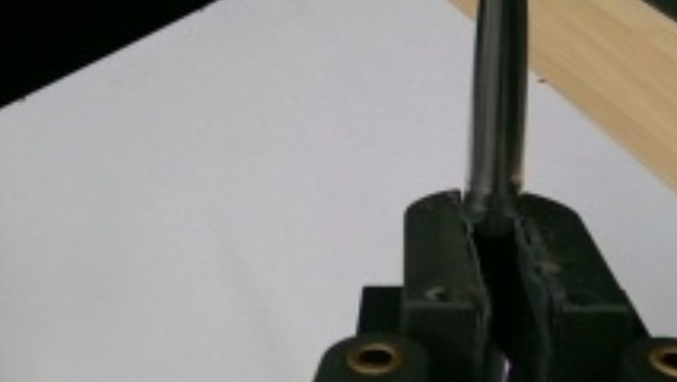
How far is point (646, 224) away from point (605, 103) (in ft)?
0.32

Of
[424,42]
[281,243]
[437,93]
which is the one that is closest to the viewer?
[281,243]

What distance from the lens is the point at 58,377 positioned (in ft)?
1.05

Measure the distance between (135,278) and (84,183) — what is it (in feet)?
0.27

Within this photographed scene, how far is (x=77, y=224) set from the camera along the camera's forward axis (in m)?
0.38

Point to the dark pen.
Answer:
(500, 55)

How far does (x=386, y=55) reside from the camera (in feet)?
1.29

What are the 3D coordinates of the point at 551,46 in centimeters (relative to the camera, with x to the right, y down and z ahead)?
(12.6, -8.5, 39.7)

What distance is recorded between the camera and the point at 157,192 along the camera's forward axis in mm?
374

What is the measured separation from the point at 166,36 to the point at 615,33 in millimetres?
281

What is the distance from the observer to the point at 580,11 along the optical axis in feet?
1.34

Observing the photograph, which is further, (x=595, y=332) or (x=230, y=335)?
(x=230, y=335)

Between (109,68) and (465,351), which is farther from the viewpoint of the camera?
(109,68)

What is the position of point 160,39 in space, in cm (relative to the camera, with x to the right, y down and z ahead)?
(-11.3, -9.8, 46.3)

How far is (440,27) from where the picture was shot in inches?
15.65

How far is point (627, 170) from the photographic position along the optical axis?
30.4 centimetres

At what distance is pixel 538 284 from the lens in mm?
80

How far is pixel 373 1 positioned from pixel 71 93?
0.20m
